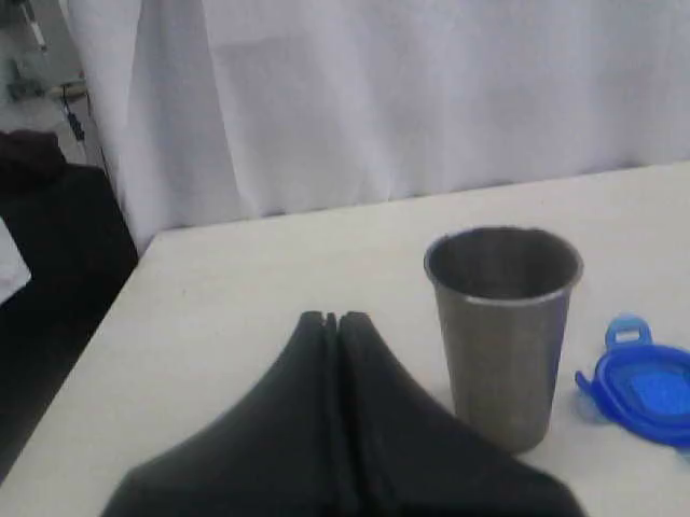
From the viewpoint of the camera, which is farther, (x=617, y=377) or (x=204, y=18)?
(x=204, y=18)

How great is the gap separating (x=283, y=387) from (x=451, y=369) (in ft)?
0.866

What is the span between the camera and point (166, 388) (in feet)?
1.435

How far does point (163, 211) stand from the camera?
69.4cm

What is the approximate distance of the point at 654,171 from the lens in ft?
2.166

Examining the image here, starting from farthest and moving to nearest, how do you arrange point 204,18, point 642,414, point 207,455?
point 204,18 > point 642,414 > point 207,455

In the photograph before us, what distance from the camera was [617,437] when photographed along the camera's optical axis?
336mm

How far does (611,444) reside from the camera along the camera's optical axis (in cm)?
33.2

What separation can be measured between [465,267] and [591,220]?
0.989 feet

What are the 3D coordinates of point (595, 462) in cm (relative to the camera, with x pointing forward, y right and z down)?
(32.2, 15.2, 13.7)

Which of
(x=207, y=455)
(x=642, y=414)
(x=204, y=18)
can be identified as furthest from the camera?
(x=204, y=18)

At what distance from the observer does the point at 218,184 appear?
2.227 ft

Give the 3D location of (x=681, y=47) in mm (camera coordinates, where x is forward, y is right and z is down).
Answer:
(622, 394, -217)

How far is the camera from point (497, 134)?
2.170 ft

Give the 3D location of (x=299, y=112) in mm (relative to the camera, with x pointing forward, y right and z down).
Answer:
(640, -53, -147)

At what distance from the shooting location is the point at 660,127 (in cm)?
66.3

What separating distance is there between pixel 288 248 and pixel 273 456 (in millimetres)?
569

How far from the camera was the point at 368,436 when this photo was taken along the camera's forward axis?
6.8cm

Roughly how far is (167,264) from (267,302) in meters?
0.177

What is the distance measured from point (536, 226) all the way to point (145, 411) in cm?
42.9

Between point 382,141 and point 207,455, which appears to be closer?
point 207,455

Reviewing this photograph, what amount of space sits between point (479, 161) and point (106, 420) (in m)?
0.502

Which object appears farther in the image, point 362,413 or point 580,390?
point 580,390
